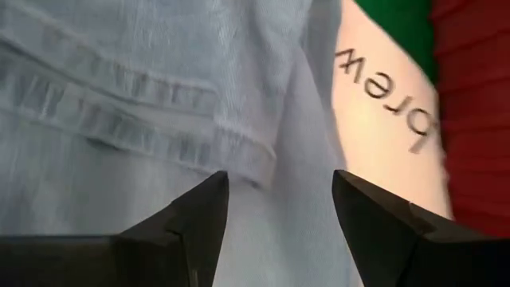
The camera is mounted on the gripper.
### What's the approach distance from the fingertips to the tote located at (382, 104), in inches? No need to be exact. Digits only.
4

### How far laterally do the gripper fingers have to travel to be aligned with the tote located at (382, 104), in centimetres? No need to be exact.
right 9

